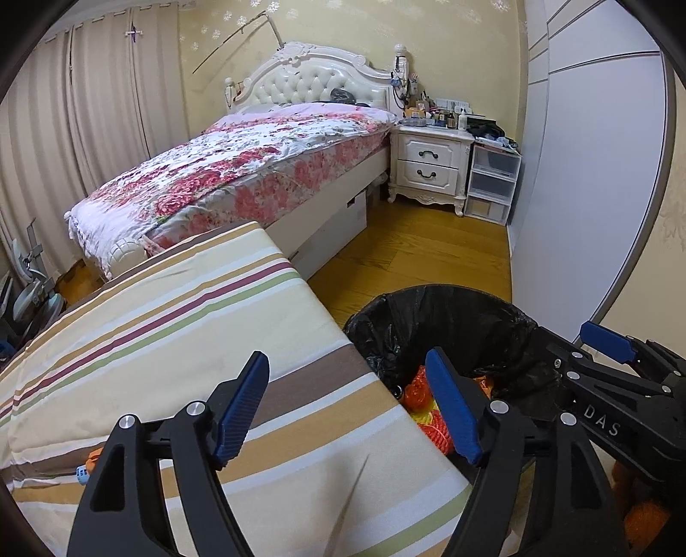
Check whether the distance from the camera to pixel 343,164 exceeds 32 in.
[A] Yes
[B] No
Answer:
A
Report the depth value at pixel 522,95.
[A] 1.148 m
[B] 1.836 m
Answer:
A
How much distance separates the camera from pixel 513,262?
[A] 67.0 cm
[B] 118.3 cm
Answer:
B
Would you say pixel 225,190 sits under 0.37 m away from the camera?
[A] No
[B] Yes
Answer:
A
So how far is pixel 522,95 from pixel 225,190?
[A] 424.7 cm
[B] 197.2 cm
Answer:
B
